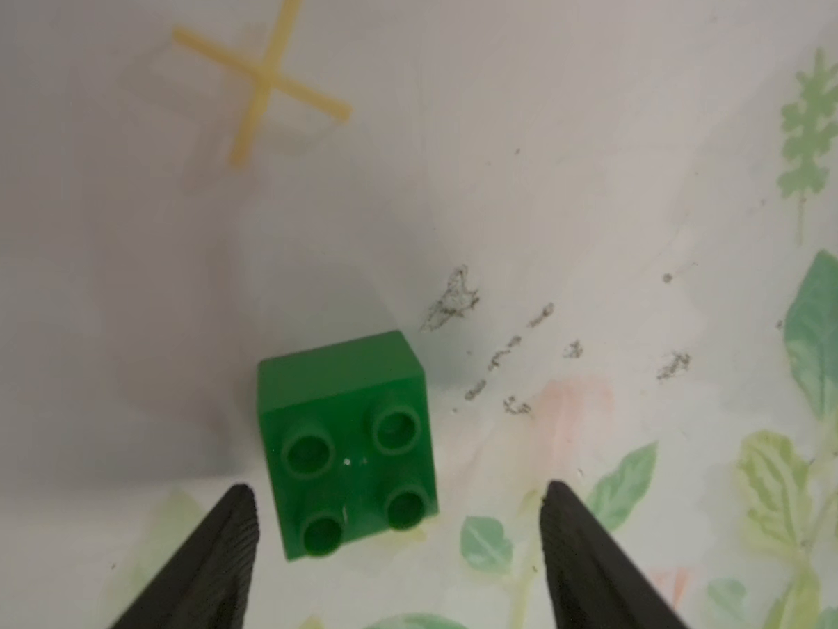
(1) how much the gripper must go left-right, up-down and front-back for touching the dark green lego brick seen at (345,443)? A rough figure will do. Spell it out.
Solution: Left by eleven millimetres; up by eighteen millimetres; forward by one millimetre.
